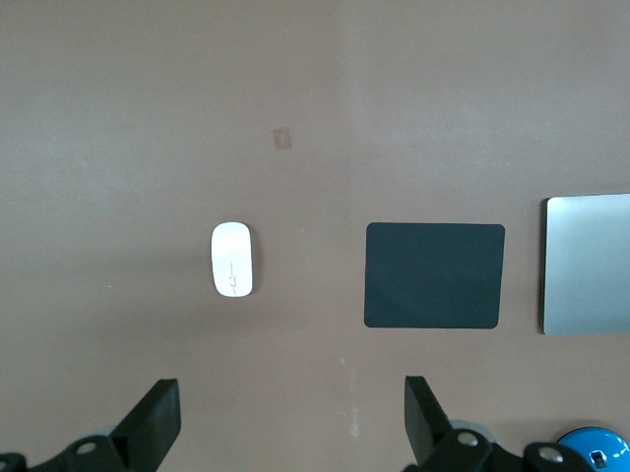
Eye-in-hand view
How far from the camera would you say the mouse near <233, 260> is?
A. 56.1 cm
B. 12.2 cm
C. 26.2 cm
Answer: A. 56.1 cm
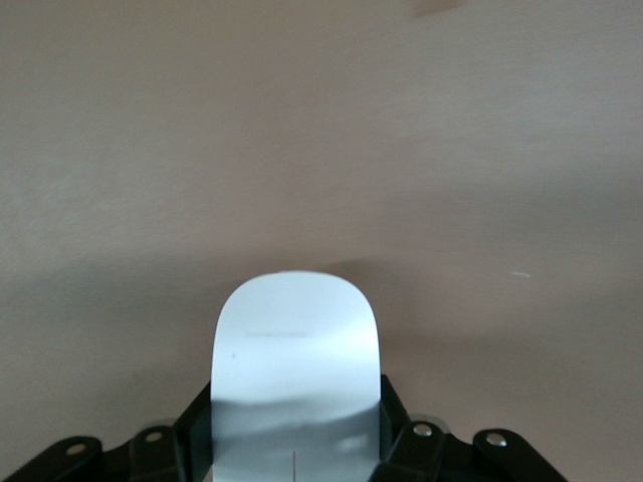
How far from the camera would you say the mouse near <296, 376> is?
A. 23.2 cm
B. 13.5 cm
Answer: B. 13.5 cm
